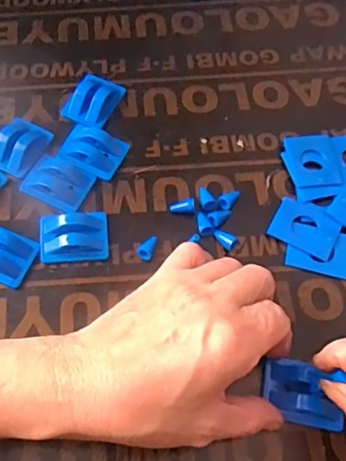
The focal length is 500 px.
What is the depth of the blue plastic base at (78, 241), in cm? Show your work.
Edge pixels: (39, 237), (108, 237)
True size: about 4.5 cm
Size in pixels = 108 - 39 = 69 px
Distance from the camera = focal length * true size / size in pixels = 500 * 4.5 / 69 = 32.6 cm
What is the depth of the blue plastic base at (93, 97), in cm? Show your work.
Edge pixels: (107, 80), (78, 124)
True size: about 4.0 cm
Size in pixels = sqrt((107 - 78)^2 + (124 - 80)^2) = 53 px
Distance from the camera = focal length * true size / size in pixels = 500 * 4.0 / 53 = 37.7 cm
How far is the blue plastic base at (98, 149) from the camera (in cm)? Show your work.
Edge pixels: (68, 136), (120, 165)
True size: about 4.3 cm
Size in pixels = sqrt((120 - 68)^2 + (165 - 136)^2) = 60 px
Distance from the camera = focal length * true size / size in pixels = 500 * 4.3 / 60 = 35.8 cm
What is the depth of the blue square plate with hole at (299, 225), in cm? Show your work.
Edge pixels: (275, 213), (336, 242)
True size: about 4.5 cm
Size in pixels = sqrt((336 - 275)^2 + (242 - 213)^2) = 68 px
Distance from the camera = focal length * true size / size in pixels = 500 * 4.5 / 68 = 33.1 cm
